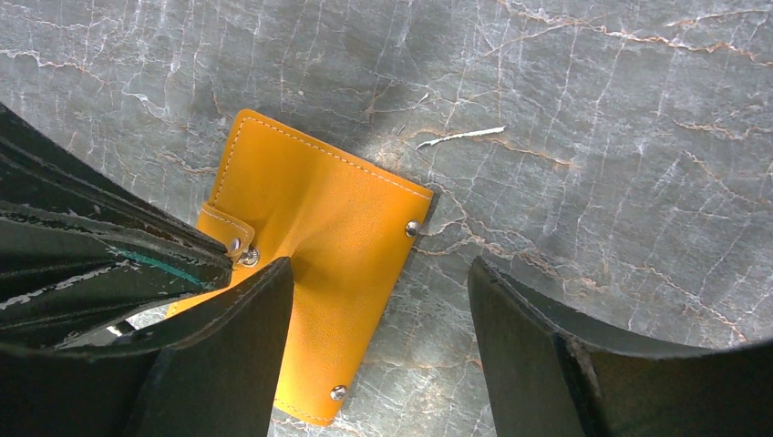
Question: The wallet at (304, 204) - right of the hand or not?
Answer: no

Question: Along the tool's pointing axis, how far past the tip is the wallet at (304, 204)? No need to be exact. Don't use digits.
Answer: two centimetres

Question: How far would the fingers have to move in a straight line to touch the metal snap stud at (339, 391)? No need to be exact. Don't use digits.
Answer: six centimetres

